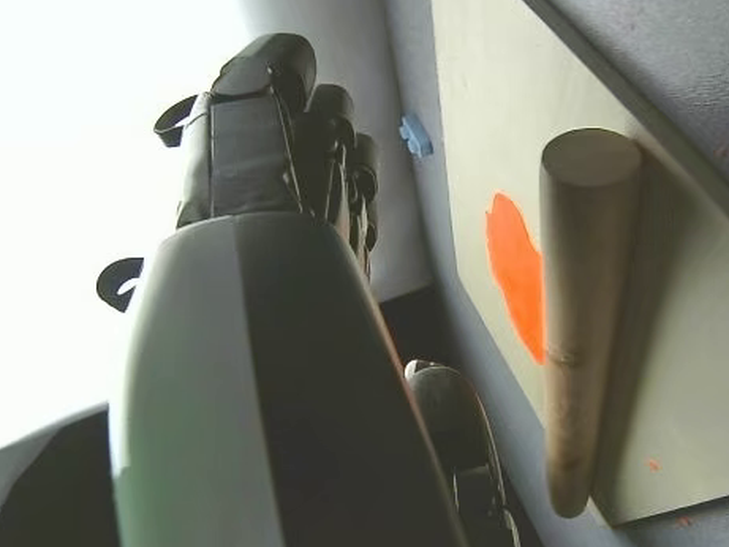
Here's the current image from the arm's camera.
which is deeper point column 37, row 109 or point column 437, row 310
Format: JSON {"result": "point column 437, row 310"}
Tell me the distance between the camera and point column 574, row 168. Report lengths in inches. Format: JSON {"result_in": 5.1}
Out of point column 33, row 296 and point column 669, row 525, which is closer in? Format: JSON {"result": "point column 669, row 525"}
Depth to point column 601, row 162, please. Report lengths in inches. Format: JSON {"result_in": 5.1}
